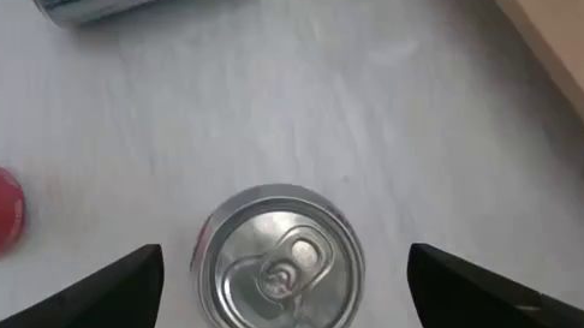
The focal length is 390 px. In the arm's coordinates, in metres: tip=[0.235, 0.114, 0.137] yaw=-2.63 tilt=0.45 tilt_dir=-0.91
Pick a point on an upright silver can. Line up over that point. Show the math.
Upright silver can: at (279, 275)
Going straight down, the gripper lands at: (286, 260)
Error right in the picture ~ -0.003 m
Error up in the picture ~ -0.005 m
Picture right, in the arm's axes = (cos(yaw), sin(yaw)) = (cos(-2.63), sin(-2.63)) = (-0.872, -0.490)
Picture up, in the arm's axes = (-sin(yaw), cos(yaw)) = (0.490, -0.872)
Move = error right * picture right + error up * picture up = -0.003 * (-0.872, -0.490) + (-0.005) * (0.490, -0.872) = (0.000, 0.006) m
Goal = tip + move = (0.235, 0.114) + (0.000, 0.006) = (0.235, 0.120) m
Length of the move = sqrt(0.000**2 + 0.006**2) = 0.006 m
Already lined up (within 0.02 m)? 0.006 < 0.02, so yes
